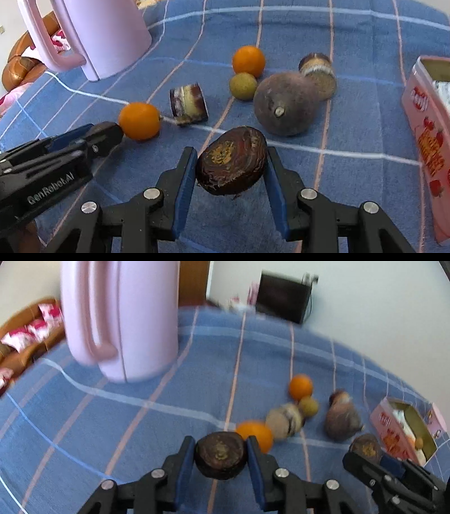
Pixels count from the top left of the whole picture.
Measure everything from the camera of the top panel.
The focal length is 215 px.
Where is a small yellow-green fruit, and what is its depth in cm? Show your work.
Pixel: (243, 85)
Endpoints: (237, 100), (247, 73)
Span in pixels = √((247 - 237)² + (100 - 73)²) = 29 px
Real span ≈ 2.6 cm
Depth = focal length × real span / span in pixels = 215 × 2.6 / 29 = 19.3 cm
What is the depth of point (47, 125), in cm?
24.2
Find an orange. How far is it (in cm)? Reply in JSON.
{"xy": [140, 126], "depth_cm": 17.3}
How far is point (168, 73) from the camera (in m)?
0.261
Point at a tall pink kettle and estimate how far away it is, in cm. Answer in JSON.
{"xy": [96, 10], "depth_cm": 24.5}
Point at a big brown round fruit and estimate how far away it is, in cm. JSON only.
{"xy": [285, 102], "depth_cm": 13.9}
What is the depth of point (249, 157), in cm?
10.2
